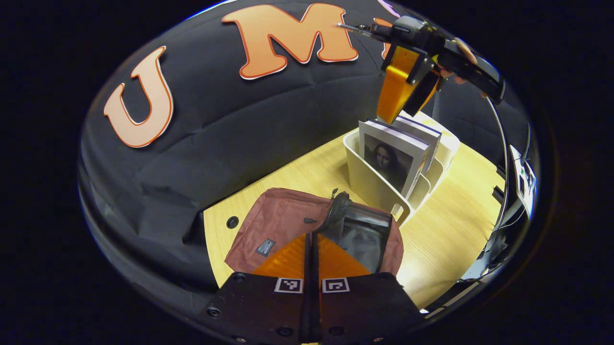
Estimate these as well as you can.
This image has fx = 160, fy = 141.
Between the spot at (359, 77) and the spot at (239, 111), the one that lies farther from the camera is the spot at (359, 77).
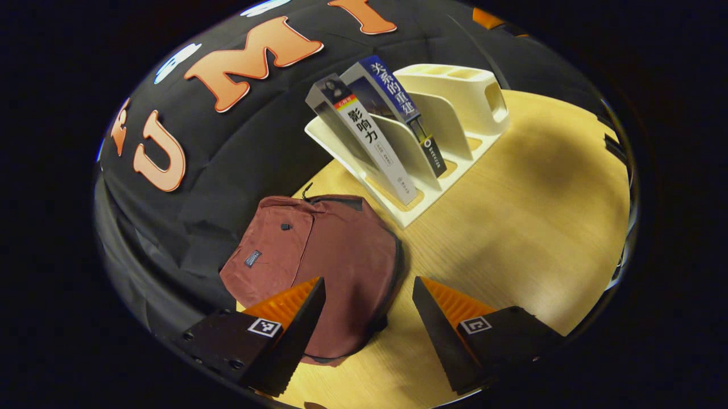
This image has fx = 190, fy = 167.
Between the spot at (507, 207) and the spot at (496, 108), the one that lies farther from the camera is the spot at (496, 108).
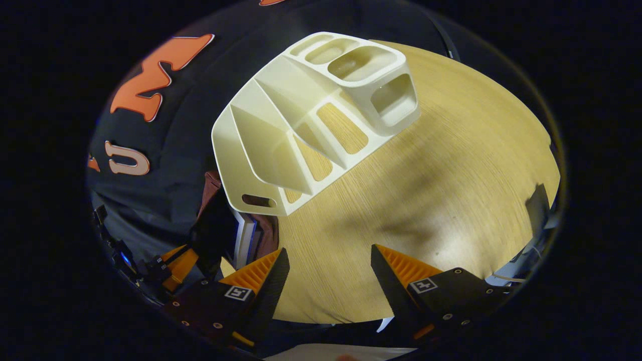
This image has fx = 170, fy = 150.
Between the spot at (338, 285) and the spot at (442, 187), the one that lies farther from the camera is the spot at (338, 285).
